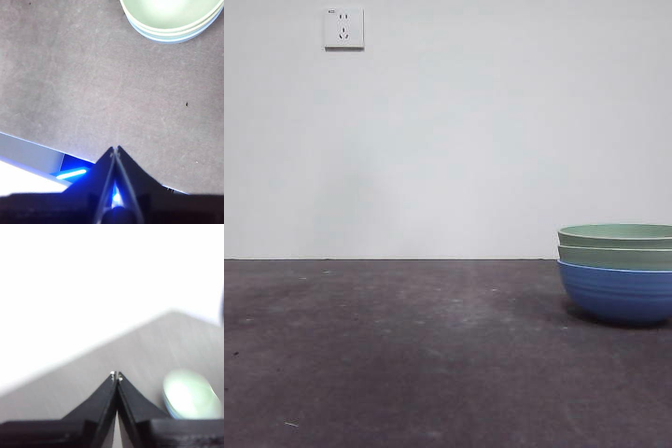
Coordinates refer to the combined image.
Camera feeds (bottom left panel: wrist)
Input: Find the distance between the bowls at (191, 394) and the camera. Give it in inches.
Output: About 27.5 inches
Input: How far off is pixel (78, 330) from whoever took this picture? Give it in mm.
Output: About 911 millimeters
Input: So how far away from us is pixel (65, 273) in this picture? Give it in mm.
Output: About 767 millimeters
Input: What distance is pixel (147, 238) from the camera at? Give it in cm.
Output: About 92.3 centimeters
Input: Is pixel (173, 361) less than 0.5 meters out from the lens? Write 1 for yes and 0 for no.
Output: 0
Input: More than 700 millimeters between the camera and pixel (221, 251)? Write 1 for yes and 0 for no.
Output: 1
